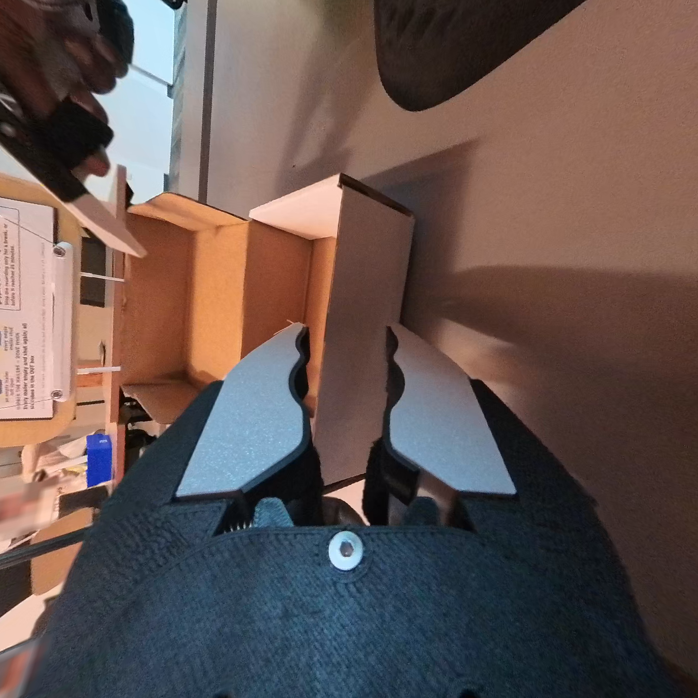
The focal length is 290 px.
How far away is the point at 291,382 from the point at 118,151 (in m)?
5.045

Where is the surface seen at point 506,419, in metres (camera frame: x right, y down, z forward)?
(0.042, 0.019, 0.079)

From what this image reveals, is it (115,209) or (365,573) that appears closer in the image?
(365,573)

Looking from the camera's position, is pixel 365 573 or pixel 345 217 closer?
pixel 365 573

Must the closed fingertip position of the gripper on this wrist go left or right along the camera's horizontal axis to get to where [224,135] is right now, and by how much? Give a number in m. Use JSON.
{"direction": "left", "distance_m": 0.168}

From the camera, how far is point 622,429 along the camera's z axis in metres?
0.101

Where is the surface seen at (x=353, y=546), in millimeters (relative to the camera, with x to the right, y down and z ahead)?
(1, 35, 51)

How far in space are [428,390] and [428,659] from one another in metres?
0.059

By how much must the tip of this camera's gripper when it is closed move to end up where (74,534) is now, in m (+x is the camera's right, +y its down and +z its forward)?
(-1.106, 0.757, 1.038)

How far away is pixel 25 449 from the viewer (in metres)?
2.133

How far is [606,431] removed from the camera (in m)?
0.104

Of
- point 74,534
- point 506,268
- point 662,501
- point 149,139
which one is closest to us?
point 662,501

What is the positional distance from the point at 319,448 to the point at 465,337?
0.090 metres

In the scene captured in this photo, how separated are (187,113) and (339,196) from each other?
62.4 centimetres

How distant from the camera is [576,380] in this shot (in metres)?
0.110

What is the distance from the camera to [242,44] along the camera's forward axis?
35.7 cm

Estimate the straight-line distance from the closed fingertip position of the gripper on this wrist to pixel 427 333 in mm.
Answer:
46

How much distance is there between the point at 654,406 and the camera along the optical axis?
0.095m

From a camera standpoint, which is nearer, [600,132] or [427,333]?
[600,132]

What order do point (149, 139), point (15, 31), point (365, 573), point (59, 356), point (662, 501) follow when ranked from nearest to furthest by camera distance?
point (365, 573), point (662, 501), point (15, 31), point (59, 356), point (149, 139)

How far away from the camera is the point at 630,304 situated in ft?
0.327

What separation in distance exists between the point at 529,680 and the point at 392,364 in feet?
0.246

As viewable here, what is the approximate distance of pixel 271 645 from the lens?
40 mm

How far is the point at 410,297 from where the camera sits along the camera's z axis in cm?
16.7

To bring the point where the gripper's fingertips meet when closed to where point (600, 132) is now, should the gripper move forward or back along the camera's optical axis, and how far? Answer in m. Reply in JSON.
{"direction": "back", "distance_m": 0.037}

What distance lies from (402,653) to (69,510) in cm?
239.4

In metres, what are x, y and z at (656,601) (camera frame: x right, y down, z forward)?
(0.098, 0.081, 0.094)
